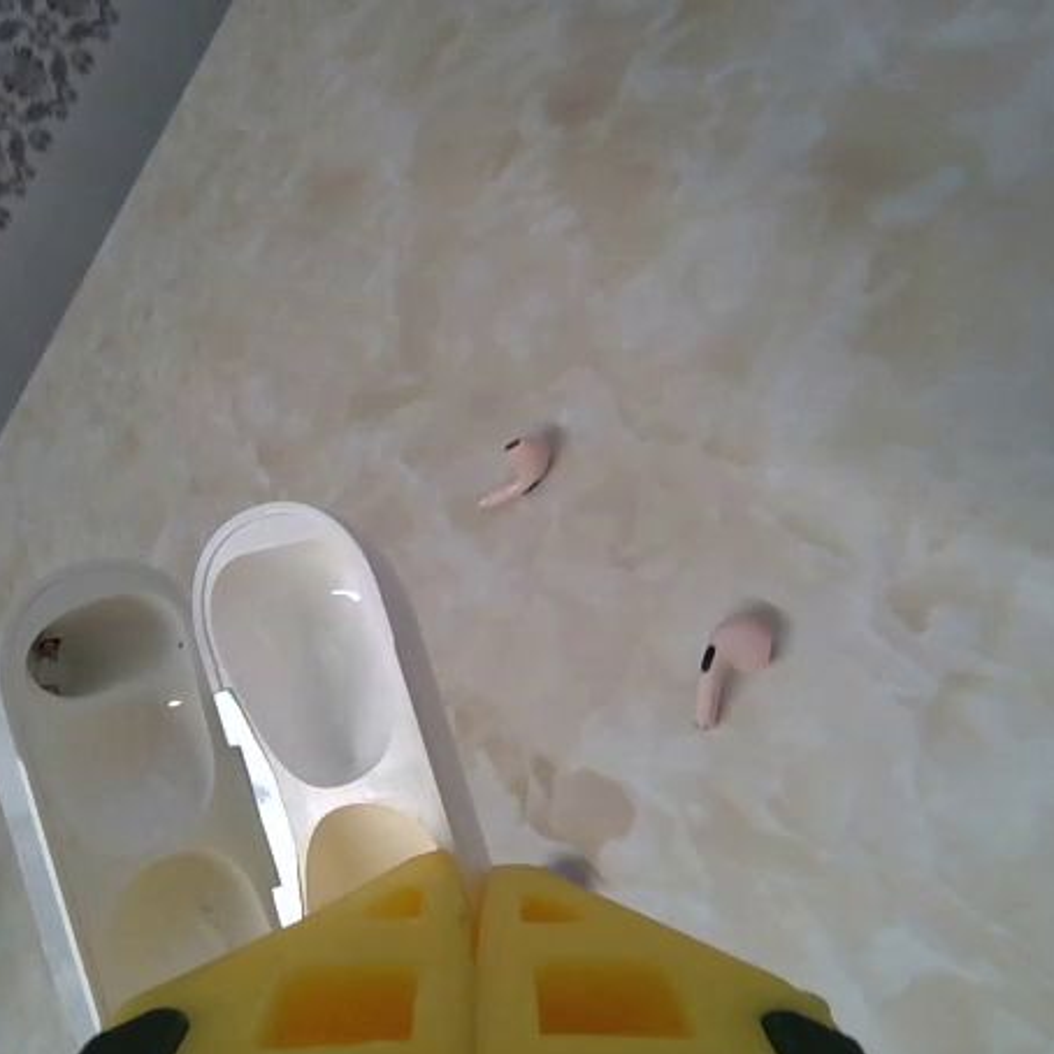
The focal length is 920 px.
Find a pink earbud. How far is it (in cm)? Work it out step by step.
Location: (739, 648)
Edge pixels: (697, 698), (762, 622)
Apparent size = sqrt((762 - 697)**2 + (698 - 622)**2) = 100 px
True size ~ 2.7 cm
Distance from the camera = focal length * true size / apparent size = 920 * 2.7 / 100 = 24.8 cm
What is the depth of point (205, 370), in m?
0.477
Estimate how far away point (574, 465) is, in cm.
31.2
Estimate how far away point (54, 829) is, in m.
0.087
